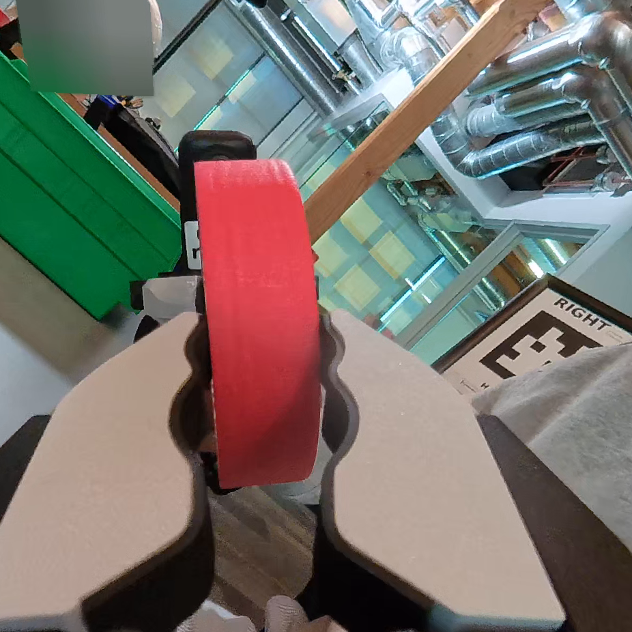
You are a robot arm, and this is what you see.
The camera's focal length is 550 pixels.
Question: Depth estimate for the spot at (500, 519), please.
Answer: Approx. 2.9 inches

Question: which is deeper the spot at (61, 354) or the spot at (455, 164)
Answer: The spot at (455, 164)

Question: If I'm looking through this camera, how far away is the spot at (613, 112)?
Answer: Approx. 108.6 inches

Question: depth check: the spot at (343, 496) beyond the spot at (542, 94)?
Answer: No

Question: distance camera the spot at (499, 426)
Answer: Approx. 3.6 inches

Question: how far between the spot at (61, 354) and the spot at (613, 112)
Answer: Approx. 119.0 inches

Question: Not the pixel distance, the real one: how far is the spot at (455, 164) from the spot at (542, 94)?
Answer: Approx. 57.2 inches

